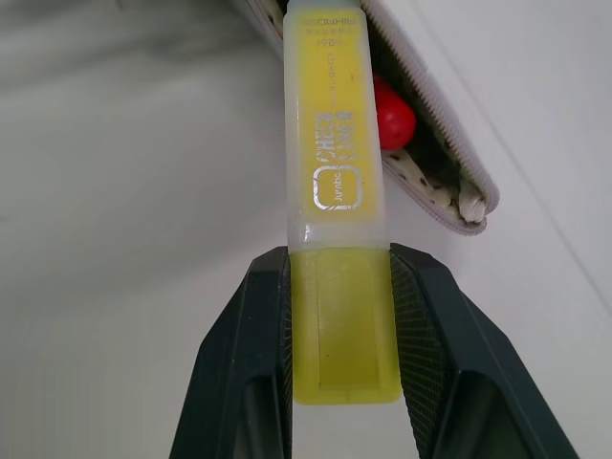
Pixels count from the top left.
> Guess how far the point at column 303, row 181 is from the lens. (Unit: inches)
~3.7 in.
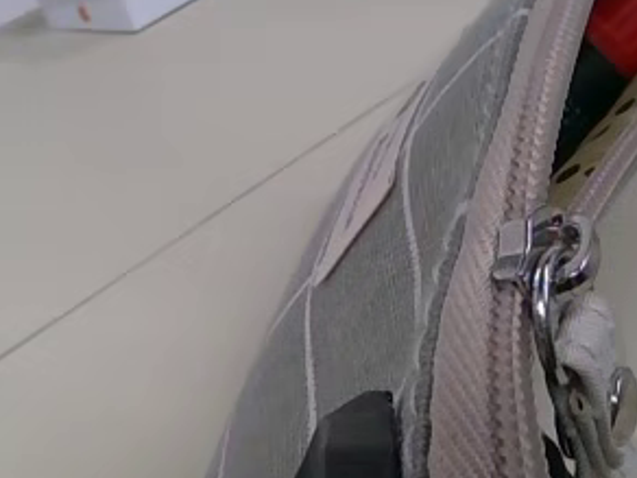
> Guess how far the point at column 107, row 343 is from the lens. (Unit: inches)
~10.0 in.
